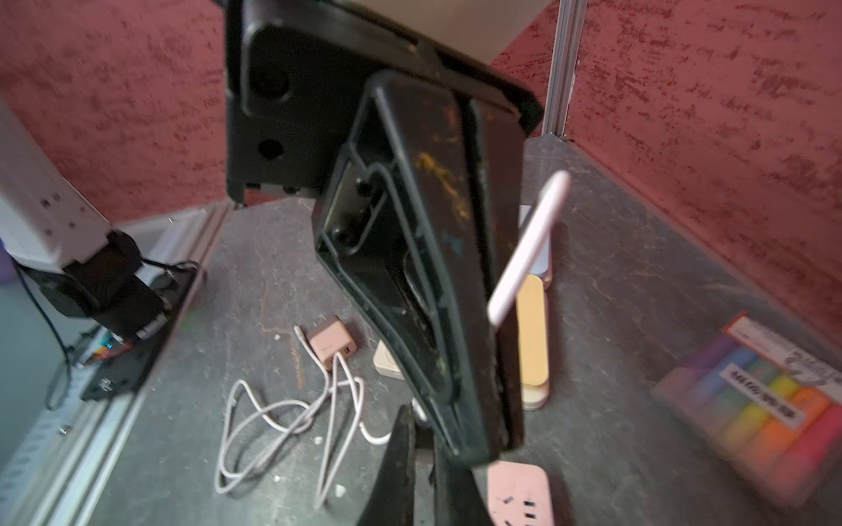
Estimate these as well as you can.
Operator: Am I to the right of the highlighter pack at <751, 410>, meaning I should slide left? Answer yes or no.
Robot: no
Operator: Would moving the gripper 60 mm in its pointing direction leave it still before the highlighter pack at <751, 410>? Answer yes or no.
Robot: yes
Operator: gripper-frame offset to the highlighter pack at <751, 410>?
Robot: 276 mm right, 126 mm down, 105 mm forward
